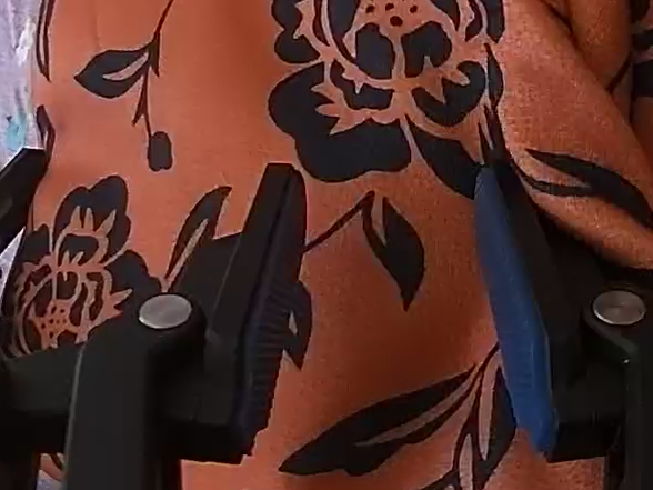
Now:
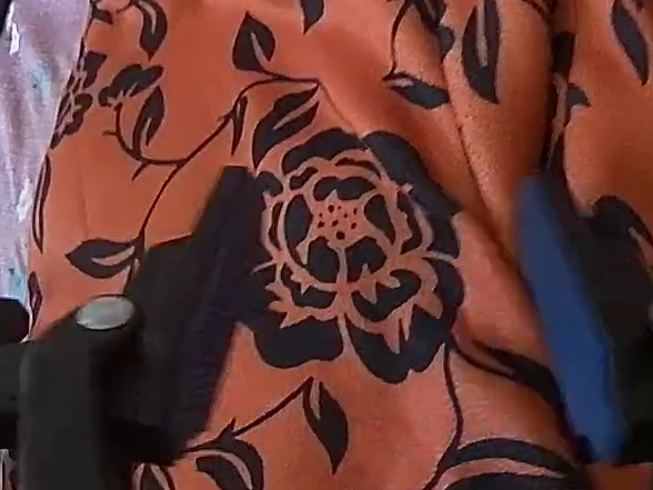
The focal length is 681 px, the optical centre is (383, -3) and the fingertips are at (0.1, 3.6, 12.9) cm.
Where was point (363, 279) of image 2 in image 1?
[425, 73]
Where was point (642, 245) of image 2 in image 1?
out of view
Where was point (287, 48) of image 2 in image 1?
out of view
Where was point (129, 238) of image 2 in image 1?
[143, 43]
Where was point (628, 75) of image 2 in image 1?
out of view
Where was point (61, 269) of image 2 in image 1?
[71, 94]
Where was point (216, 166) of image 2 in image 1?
out of view
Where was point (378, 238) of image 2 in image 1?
[443, 23]
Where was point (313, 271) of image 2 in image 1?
[364, 66]
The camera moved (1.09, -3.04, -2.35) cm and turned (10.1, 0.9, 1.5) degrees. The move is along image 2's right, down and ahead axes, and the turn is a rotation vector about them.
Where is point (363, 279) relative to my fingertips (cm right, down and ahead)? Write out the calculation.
In image 1: (425, 73)
Lens distortion: too large to triangulate
Depth by eye ≈ 14.7 cm
Right of the camera ≈ -0.5 cm
Down from the camera ≈ 6.5 cm
Offset = (right, down, depth) - fingertips = (-0.5, 6.5, 14.7) - (0.1, 3.6, 12.9) = (-0.6, 2.9, 1.8) cm
Would closing now pinch that exact spot? no
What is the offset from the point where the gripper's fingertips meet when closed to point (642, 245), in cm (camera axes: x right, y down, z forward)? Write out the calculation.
In image 1: out of view, so can't triangulate
Depth by eye ≈ 11.6 cm
Right of the camera ≈ 4.9 cm
Down from the camera ≈ 4.7 cm
Offset = (right, down, depth) - fingertips = (4.9, 4.7, 11.6) - (0.1, 3.6, 12.9) = (4.8, 1.1, -1.3) cm
Would closing now pinch that exact spot? maybe
